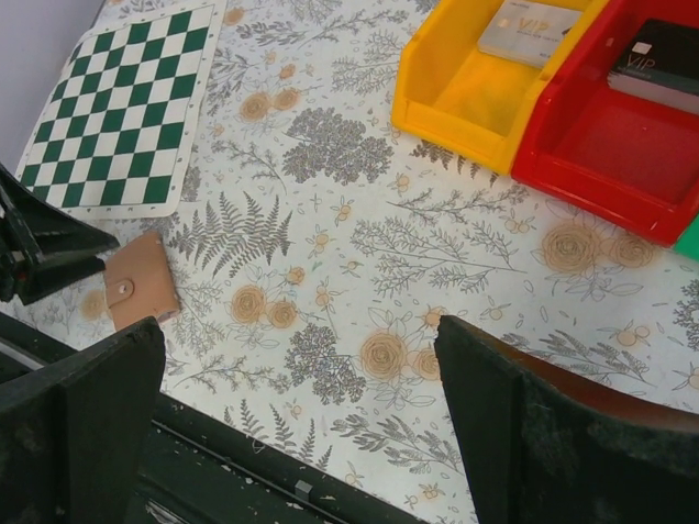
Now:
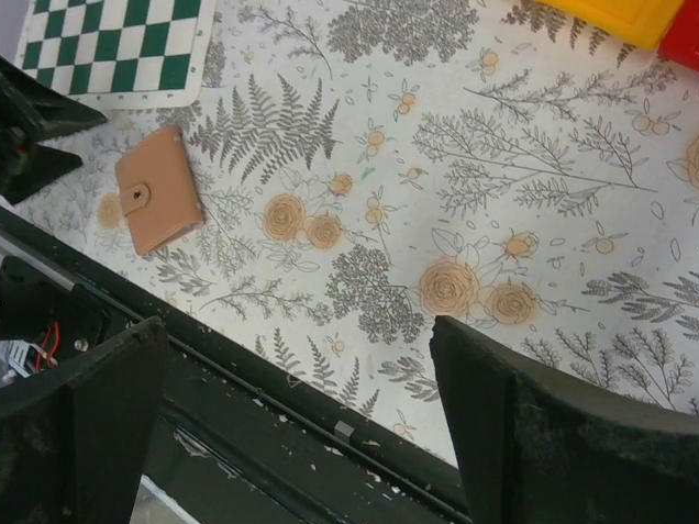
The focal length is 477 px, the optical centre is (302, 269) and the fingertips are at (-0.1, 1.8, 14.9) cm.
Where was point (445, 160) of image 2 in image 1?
[375, 255]
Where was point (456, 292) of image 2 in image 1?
[390, 357]
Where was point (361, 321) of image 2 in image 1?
[314, 387]
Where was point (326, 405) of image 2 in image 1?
[287, 467]
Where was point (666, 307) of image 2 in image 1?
[543, 357]
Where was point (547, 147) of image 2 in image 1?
[449, 243]
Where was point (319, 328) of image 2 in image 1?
[279, 396]
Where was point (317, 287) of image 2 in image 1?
[277, 360]
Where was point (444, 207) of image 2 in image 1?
[377, 290]
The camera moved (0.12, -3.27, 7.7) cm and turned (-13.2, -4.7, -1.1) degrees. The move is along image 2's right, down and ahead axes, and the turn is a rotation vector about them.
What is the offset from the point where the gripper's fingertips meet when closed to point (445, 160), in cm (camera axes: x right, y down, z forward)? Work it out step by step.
In image 1: (375, 255)
Lens distortion: small
Corrected for the turn = (375, 255) rotated by (13.2, 4.7, 1.1) degrees = (420, 143)
Disparity in x = 420 − 445 = -25 px
Pixels from centre = 420 − 302 = 118 px
Depth = (focal length × move right − pixels from centre × move ahead) ÷ disparity = (477 × 0.12 − 118 × 7.7) ÷ (-25) = (57.24 − 908.6) ÷ (-25) = -851.36 ÷ (-25) = 34.1 cm
Right of the camera = (x − centre x) × depth ÷ focal length = (445 − 302) × 34.1 ÷ 477 = 10.2 cm
Down from the camera = (y − centre y) × depth ÷ focal length = (160 − 269) × 34.1 ÷ 477 = -7.8 cm
Offset = (right, down, depth) − fingertips = (10.2, -7.8, 34.1) − (-0.1, 1.8, 14.9) = (10.3, -9.6, 19.2) cm
Is that point where the fingertips would close? no
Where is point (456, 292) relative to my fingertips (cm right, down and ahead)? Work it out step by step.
In image 1: (390, 357)
Lens distortion: small
Corrected for the turn = (390, 357) rotated by (13.2, 4.7, 1.1) degrees = (429, 249)
Disparity in y = 249 − 292 = -43 px
Pixels from centre = 249 − 269 = -20 px
Depth = (focal length × move down − pixels from centre × move ahead) ÷ disparity = (477 × (-3.27) − (-20) × 7.7) ÷ (-43) = (-1559.79 − (-154)) ÷ (-43) = -1405.79 ÷ (-43) = 32.7 cm
Right of the camera = (x − centre x) × depth ÷ focal length = (456 − 302) × 32.7 ÷ 477 = 10.6 cm
Down from the camera = (y − centre y) × depth ÷ focal length = (292 − 269) × 32.7 ÷ 477 = 1.6 cm
Offset = (right, down, depth) − fingertips = (10.6, 1.6, 32.7) − (-0.1, 1.8, 14.9) = (10.7, -0.2, 17.8) cm
Is that point where the fingertips would close? no
